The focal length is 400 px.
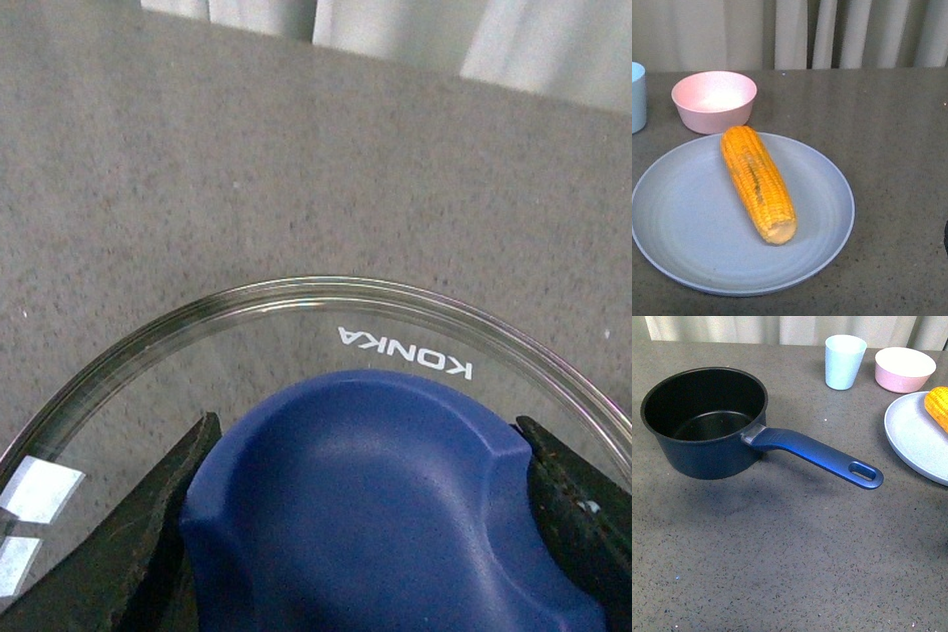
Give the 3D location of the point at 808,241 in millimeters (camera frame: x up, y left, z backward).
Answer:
(-78, -17, -386)

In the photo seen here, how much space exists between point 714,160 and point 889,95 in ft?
1.057

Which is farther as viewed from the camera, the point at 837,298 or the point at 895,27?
the point at 895,27

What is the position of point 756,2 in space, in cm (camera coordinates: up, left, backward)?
(25.8, 5.5, -64.7)

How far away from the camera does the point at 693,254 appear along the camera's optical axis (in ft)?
1.204

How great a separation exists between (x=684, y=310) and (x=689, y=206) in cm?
11.6

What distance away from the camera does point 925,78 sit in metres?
0.706

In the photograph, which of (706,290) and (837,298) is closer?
(706,290)

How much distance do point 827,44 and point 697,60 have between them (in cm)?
22.6

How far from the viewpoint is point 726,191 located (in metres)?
0.436

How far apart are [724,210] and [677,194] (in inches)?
2.22

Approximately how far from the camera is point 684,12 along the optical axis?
0.622 m

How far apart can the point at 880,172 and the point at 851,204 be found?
0.104 m

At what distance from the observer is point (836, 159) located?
50.6 cm

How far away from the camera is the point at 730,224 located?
1.313 feet

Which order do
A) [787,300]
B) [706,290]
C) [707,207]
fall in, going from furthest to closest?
[707,207] > [787,300] > [706,290]

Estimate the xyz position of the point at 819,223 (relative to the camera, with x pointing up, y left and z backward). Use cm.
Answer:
(-6.4, -2.7, -40.1)

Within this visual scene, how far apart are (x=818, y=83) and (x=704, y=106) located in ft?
0.655

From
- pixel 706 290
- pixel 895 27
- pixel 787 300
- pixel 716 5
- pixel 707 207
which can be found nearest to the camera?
pixel 706 290

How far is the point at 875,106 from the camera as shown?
61.7 centimetres

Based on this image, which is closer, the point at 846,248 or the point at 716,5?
the point at 846,248

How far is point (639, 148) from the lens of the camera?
1.646 ft

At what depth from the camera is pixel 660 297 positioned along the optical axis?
336 mm
